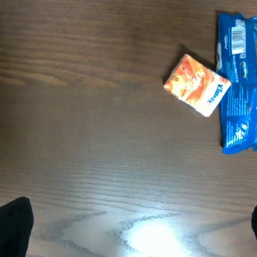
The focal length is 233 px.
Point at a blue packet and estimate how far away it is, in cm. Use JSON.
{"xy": [239, 85], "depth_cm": 29.8}
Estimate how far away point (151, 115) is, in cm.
33.0
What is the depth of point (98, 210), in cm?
33.5
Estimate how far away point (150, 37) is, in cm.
32.8
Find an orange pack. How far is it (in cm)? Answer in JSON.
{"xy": [196, 84], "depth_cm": 29.9}
